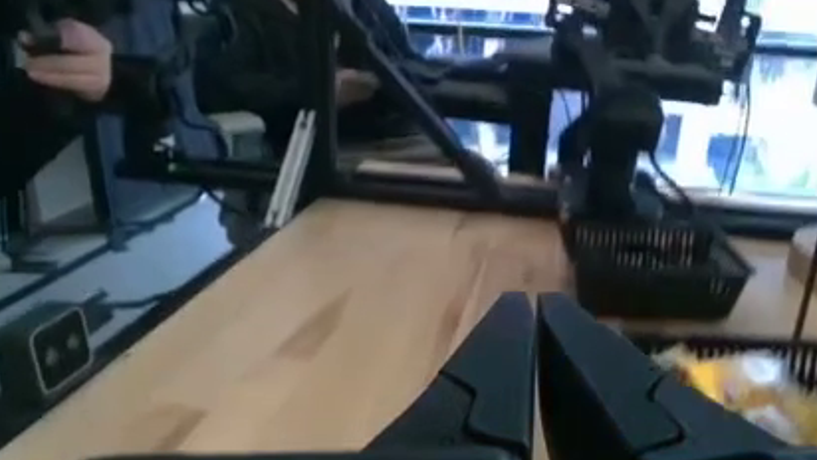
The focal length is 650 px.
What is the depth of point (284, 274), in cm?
59.2
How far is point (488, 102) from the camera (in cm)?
128.0
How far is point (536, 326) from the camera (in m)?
0.091
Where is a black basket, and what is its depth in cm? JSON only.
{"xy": [661, 270], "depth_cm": 52.4}
